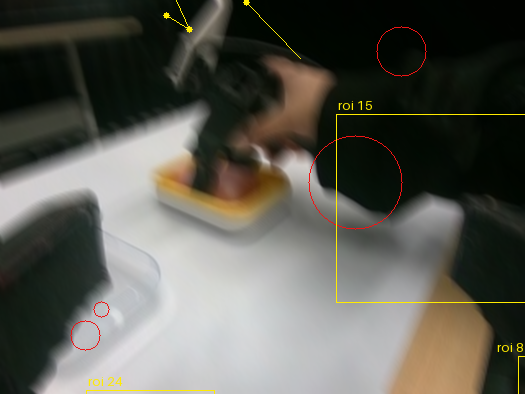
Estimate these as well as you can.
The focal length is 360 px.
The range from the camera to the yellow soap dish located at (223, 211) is 32.2 cm.
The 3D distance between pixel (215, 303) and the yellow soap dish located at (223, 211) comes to 8.7 cm.
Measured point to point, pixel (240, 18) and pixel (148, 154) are 70.8 cm apart.
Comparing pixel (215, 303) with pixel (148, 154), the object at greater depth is pixel (148, 154).
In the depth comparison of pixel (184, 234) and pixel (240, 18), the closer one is pixel (184, 234).
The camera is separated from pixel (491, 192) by 24.6 cm.
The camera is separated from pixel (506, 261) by 7.4 cm.
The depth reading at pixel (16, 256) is 6.2 cm.
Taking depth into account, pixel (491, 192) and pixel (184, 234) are 25.3 cm apart.
